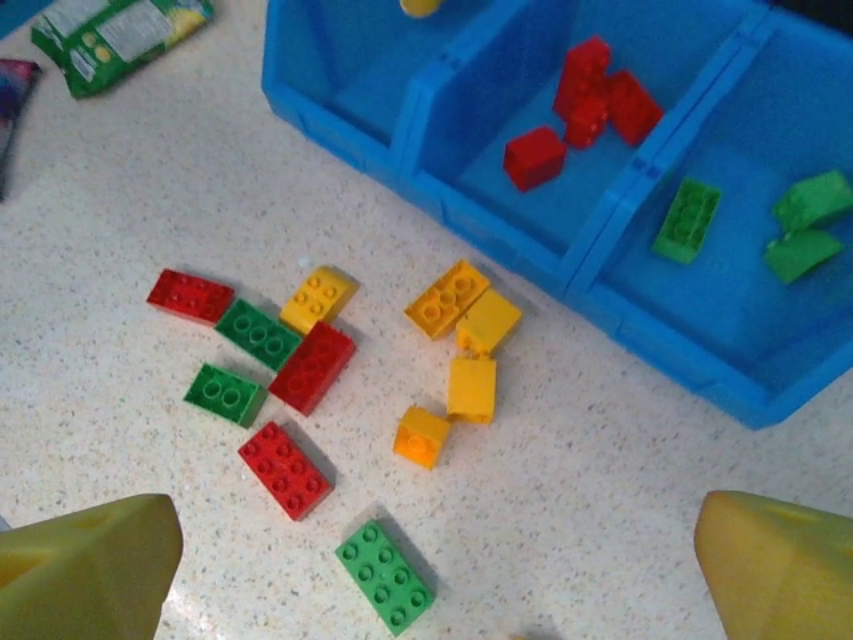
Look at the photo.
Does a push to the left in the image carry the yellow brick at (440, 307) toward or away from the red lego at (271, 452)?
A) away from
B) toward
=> B)
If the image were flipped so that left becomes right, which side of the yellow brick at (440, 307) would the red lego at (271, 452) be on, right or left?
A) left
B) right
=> B)
